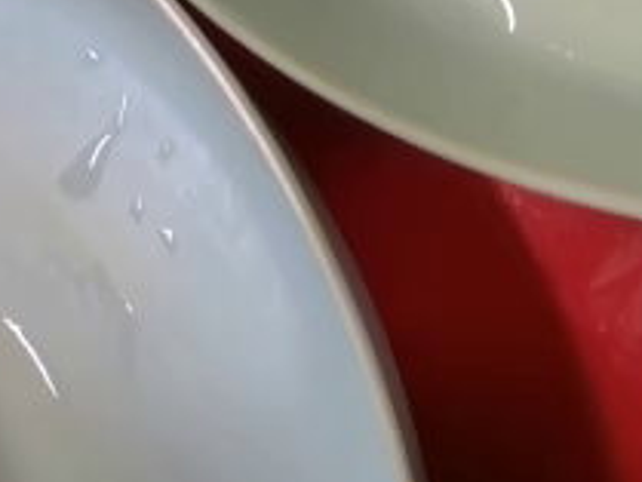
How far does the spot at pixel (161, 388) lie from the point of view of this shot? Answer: 0.116 m
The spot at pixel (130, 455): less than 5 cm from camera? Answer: No
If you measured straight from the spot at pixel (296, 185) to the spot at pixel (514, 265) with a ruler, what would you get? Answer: 0.023 m
